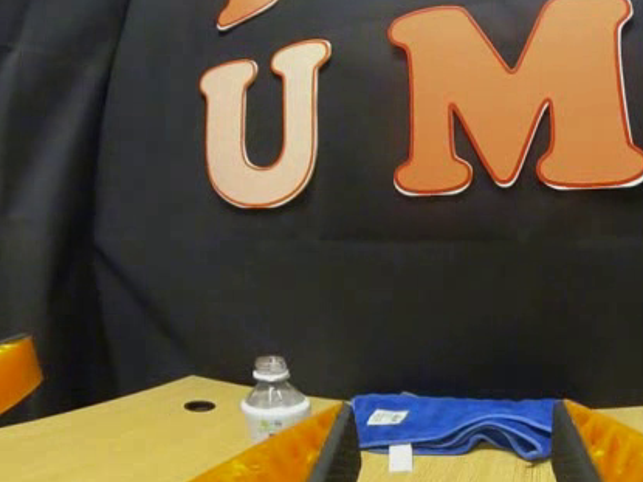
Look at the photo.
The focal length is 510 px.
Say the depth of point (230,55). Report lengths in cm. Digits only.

96.4

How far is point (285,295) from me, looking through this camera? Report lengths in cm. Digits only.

85.8

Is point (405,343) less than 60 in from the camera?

yes

